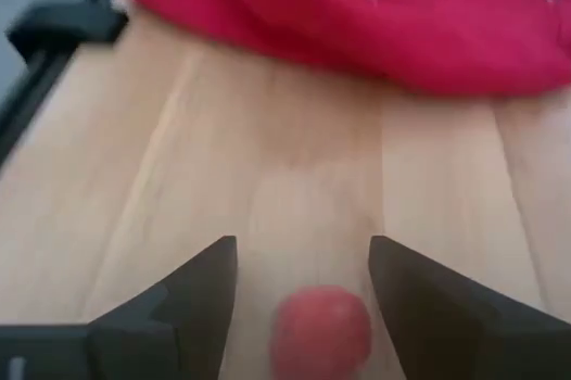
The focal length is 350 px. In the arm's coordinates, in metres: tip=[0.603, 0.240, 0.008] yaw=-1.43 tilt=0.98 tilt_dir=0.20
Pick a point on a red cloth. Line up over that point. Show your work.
Red cloth: at (386, 34)
Going straight down, the gripper lands at: (309, 255)
Error right in the image ≈ 0.033 m
Error up in the image ≈ 0.072 m
Image right, in the arm's axes = (cos(yaw), sin(yaw)) = (cos(-1.43), sin(-1.43)) = (0.140, -0.990)
Image up, in the arm's axes = (-sin(yaw), cos(yaw)) = (0.990, 0.140)
Move = error right × image right + error up × image up = 0.033 × (0.140, -0.990) + 0.072 × (0.990, 0.140) = (0.076, -0.023) m
New position = tip + move = (0.603, 0.240) + (0.076, -0.023) = (0.679, 0.217) m
Length of the move = √(0.076² + (-0.023)²) = 0.079 m
Already lined up (within 0.02 m)? 0.079 ≥ 0.02, so no
